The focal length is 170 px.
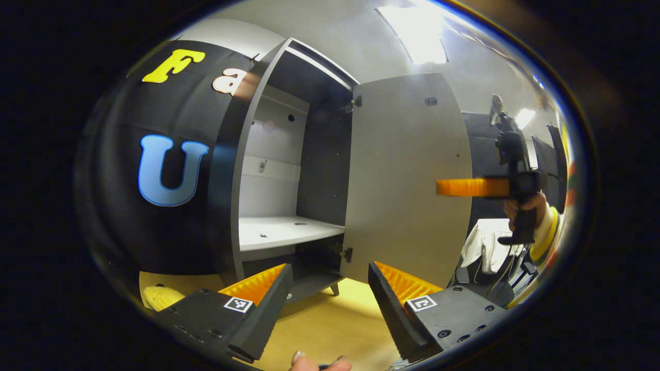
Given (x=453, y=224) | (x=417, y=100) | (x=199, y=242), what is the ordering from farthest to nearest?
(x=199, y=242), (x=417, y=100), (x=453, y=224)

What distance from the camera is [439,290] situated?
2.83 inches

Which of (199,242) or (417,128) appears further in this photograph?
(199,242)

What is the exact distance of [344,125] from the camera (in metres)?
0.570

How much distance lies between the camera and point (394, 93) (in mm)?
428

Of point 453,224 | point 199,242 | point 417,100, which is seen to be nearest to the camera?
point 453,224

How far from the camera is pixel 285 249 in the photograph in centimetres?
63.8

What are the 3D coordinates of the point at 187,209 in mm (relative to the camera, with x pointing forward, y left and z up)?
(480, 570, -101)

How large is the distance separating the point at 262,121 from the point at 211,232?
49.6 cm

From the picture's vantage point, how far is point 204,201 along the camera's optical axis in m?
0.539

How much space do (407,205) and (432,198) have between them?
0.072m

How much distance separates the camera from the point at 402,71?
1.086 metres

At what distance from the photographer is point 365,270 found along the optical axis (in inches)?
17.81

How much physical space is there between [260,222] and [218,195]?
216 millimetres

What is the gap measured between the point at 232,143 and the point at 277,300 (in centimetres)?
29.6

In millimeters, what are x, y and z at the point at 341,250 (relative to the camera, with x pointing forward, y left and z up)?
(523, -43, -245)

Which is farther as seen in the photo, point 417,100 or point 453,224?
point 417,100

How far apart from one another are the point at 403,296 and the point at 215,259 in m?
0.528

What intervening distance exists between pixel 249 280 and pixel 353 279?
486mm

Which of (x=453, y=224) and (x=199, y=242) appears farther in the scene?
(x=199, y=242)

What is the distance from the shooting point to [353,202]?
1.675ft

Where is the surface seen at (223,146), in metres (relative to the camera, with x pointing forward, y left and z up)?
(0.331, 0.259, 0.113)

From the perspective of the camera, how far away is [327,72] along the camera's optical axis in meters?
0.445
